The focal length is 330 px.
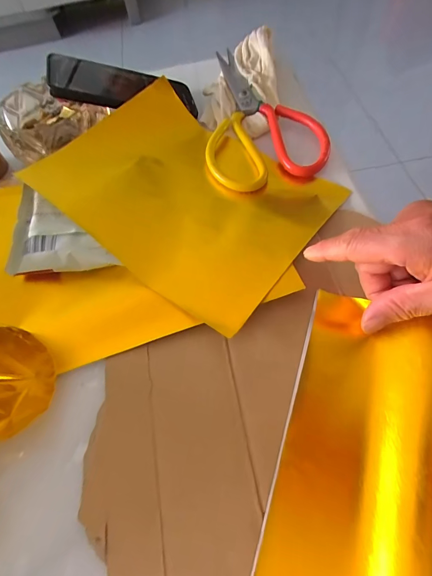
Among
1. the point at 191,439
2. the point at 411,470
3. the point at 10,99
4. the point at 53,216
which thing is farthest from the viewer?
the point at 10,99

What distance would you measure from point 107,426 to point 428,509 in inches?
7.74

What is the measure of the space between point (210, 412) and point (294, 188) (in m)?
0.221

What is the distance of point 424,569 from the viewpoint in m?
0.167

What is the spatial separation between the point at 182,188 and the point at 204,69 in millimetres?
249

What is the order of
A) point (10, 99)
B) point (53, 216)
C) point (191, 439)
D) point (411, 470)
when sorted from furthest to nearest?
point (10, 99)
point (53, 216)
point (191, 439)
point (411, 470)

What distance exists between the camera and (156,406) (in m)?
0.232

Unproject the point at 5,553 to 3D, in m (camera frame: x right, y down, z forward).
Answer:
(-0.126, 0.159, 0.199)

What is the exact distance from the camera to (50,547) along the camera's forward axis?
197mm

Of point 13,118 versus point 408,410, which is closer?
point 408,410

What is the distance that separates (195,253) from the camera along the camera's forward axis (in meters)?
0.287

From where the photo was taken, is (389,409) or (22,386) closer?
(389,409)

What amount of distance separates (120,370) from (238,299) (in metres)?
0.102

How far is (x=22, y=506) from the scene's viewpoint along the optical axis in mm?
211

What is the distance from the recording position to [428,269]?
0.190 metres

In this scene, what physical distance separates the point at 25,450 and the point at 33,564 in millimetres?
65

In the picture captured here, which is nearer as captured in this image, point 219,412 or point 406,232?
point 406,232

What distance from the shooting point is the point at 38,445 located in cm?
22.7

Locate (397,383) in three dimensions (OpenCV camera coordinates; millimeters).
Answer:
(117, 61, 212)

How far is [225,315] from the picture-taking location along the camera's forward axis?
0.808 ft

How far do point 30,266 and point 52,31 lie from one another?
1.749 metres

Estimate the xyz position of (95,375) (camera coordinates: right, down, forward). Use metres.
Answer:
(-0.090, 0.065, 0.245)

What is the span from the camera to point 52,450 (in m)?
0.225
